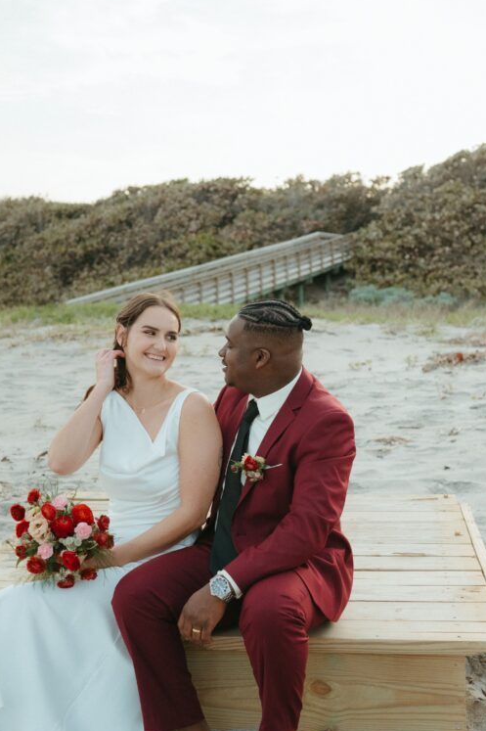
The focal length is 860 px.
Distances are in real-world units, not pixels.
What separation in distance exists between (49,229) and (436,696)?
2743 cm

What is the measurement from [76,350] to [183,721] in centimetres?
935

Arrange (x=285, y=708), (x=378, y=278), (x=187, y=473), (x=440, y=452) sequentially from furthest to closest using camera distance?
(x=378, y=278) → (x=440, y=452) → (x=187, y=473) → (x=285, y=708)

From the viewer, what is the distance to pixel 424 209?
2521 centimetres

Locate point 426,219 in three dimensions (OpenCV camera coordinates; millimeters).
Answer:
(5211, -4130, 24610)

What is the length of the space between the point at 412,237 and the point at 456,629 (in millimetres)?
21570

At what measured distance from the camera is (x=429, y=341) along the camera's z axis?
1217 cm

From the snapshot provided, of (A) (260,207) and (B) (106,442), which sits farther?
(A) (260,207)

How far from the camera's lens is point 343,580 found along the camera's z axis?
3.37 m

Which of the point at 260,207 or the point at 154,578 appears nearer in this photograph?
the point at 154,578

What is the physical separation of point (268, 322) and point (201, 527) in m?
1.10

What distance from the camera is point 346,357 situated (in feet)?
37.6

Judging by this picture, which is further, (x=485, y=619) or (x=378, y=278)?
(x=378, y=278)

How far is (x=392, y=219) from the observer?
25.1 m

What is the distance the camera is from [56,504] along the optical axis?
339 cm

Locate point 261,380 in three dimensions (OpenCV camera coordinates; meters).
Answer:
(0.07, 0.06, 3.42)

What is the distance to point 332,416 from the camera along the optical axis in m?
3.32

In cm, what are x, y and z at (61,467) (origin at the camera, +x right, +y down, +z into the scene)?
(-80, 45, 375)

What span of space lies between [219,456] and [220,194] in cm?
2551

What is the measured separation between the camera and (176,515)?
357 cm

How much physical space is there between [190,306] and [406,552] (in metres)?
12.2

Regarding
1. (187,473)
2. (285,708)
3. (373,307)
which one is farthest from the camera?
(373,307)

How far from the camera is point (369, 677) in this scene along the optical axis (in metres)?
3.35
